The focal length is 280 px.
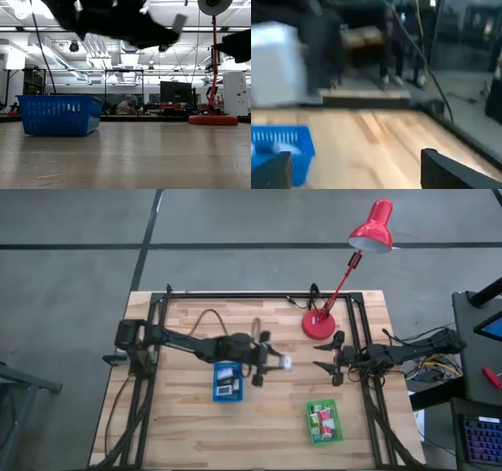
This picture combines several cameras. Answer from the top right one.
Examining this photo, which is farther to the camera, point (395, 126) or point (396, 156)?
point (395, 126)

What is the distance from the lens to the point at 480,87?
190.49 inches

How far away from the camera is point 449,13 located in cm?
505.2

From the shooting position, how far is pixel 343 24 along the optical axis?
0.823 feet

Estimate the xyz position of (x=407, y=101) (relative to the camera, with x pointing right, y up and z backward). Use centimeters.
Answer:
(8.7, -2.1, -84.3)

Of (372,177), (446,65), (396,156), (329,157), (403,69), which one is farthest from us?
(446,65)

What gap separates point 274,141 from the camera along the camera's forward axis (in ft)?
1.514

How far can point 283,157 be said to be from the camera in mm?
94

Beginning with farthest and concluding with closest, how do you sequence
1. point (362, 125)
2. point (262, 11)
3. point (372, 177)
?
point (362, 125)
point (372, 177)
point (262, 11)

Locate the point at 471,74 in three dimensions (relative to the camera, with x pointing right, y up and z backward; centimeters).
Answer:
(163.2, 33.7, -527.9)

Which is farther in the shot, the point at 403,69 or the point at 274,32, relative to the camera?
the point at 403,69

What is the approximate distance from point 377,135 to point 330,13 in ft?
1.361

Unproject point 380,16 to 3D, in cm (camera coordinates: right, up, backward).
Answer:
(0.2, 6.5, -25.1)

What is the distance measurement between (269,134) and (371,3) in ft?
1.028

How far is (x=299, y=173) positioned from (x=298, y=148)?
7.9cm

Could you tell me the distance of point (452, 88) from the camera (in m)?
4.699

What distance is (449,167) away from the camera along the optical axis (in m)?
0.090

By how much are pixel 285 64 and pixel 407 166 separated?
384 millimetres

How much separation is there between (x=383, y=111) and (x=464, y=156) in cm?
26.6

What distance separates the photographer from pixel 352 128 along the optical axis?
25.28 inches

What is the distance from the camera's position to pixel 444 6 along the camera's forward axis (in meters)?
5.018

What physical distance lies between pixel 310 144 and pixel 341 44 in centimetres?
22.5

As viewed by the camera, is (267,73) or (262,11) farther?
(262,11)
